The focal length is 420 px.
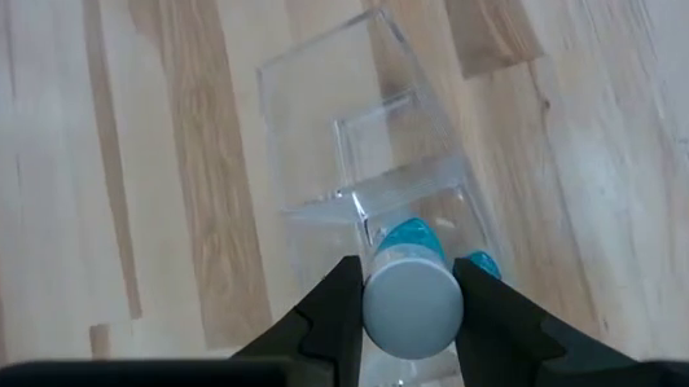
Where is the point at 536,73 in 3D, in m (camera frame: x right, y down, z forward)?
(0.095, -0.059, 0.202)

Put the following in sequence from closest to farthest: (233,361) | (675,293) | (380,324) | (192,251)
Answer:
(233,361) < (380,324) < (675,293) < (192,251)

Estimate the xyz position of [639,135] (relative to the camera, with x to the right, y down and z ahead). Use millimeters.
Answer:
(136, -27, 185)

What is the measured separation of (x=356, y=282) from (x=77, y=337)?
0.274 metres

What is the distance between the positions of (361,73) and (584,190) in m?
0.129

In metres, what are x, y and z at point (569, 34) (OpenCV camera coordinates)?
(0.109, -0.077, 0.198)

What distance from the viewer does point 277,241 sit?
240mm

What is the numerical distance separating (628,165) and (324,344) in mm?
186

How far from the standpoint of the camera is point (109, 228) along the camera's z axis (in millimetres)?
279

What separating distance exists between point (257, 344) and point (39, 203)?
0.310 metres

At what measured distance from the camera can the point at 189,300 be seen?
0.256 meters

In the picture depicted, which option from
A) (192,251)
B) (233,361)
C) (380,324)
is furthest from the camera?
(192,251)

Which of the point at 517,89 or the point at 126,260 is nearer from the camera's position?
the point at 517,89

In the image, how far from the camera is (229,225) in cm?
25.1

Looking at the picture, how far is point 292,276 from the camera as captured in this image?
23.5cm

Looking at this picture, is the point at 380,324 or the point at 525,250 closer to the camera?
the point at 380,324

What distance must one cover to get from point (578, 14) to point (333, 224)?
16.1cm

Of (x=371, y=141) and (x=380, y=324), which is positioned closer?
(x=380, y=324)

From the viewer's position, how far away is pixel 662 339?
17.6cm

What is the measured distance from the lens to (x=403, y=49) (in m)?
0.225

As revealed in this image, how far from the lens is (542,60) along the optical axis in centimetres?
20.1

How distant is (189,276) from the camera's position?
10.11 inches
